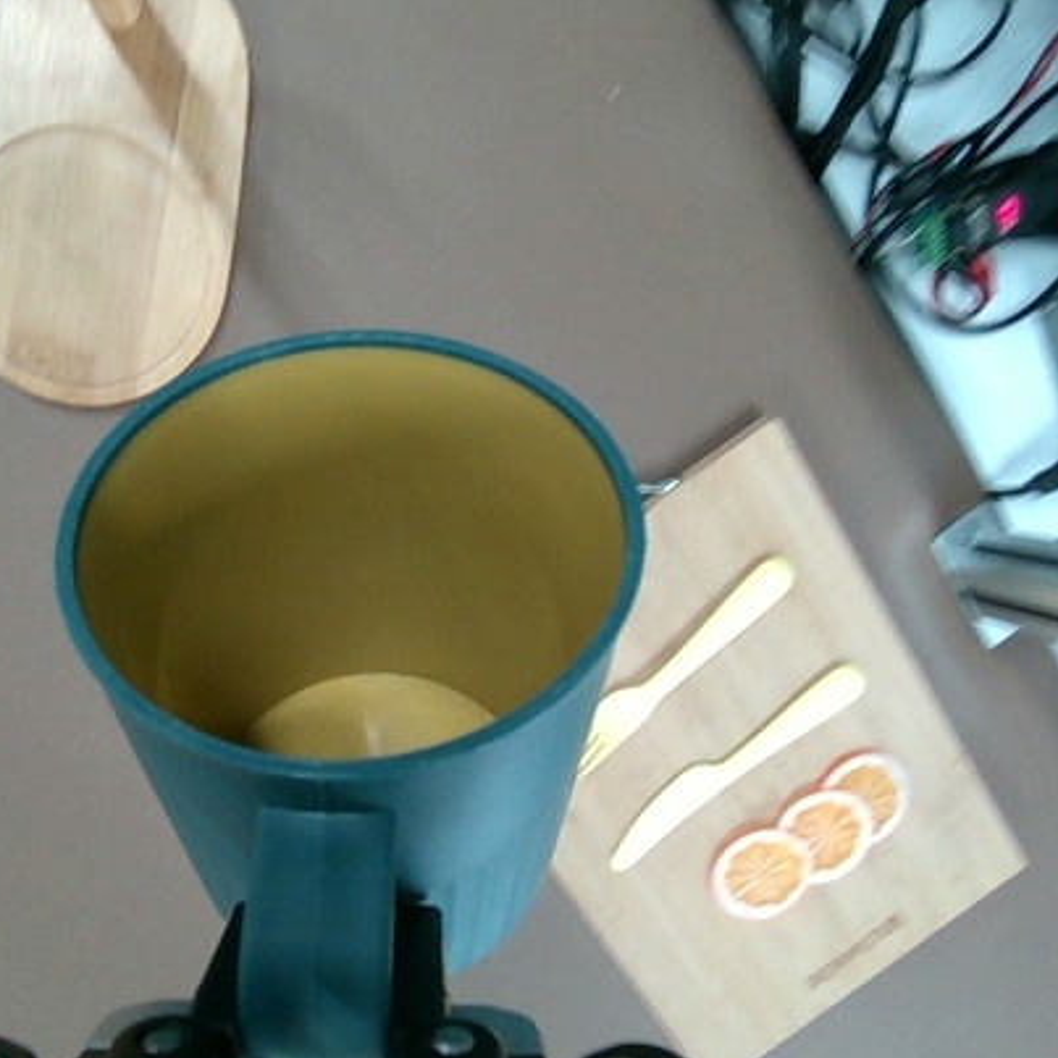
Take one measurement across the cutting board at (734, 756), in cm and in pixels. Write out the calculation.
Actual size ~ 23.9 cm
Opposite edges: (556, 878), (901, 642)
Size in the image = sqrt((901 - 556)**2 + (878 - 642)**2) = 418 px
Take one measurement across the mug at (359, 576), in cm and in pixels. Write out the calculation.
Actual size ~ 11.2 cm
Opposite edges: (262, 347), (511, 931)
Size in the image = sqrt((511 - 262)**2 + (931 - 347)**2) = 635 px
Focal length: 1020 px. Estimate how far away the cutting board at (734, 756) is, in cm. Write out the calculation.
Depth = focal length * actual size / size in the image = 1020 * 23.9 / 418 = 58.3 cm
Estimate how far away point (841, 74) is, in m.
0.526
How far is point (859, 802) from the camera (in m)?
0.587
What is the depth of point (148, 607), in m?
0.174
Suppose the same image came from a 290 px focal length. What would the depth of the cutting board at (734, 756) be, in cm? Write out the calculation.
Depth = focal length * actual size / size in the image = 290 * 23.9 / 418 = 16.6 cm
